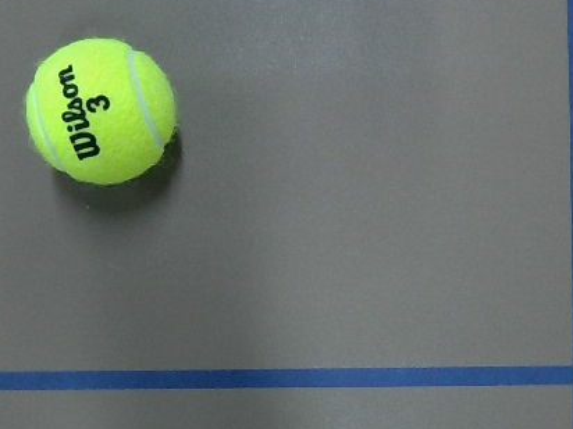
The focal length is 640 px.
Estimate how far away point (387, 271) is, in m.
0.338
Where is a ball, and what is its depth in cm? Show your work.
Position in the image: (100, 106)
Edges: (35, 74), (164, 147)
Span in pixels = √((164 − 35)² + (147 − 74)²) = 148 px
Actual span ≈ 6.5 cm
Depth = focal length × actual span / span in pixels = 640 × 6.5 / 148 = 28.1 cm
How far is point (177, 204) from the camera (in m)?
0.341
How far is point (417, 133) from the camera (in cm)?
33.8
